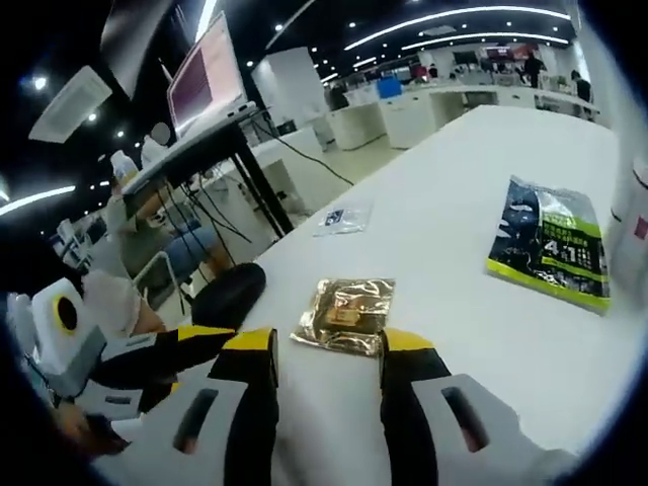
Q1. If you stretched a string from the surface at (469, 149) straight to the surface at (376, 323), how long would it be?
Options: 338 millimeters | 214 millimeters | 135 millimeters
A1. 338 millimeters

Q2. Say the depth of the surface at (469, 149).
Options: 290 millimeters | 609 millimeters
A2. 290 millimeters

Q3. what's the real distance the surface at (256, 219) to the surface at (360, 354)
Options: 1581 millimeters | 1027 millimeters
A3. 1581 millimeters

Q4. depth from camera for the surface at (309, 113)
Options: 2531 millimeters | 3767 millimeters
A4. 3767 millimeters

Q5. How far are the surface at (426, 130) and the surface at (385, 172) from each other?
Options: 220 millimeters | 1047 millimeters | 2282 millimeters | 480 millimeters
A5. 2282 millimeters

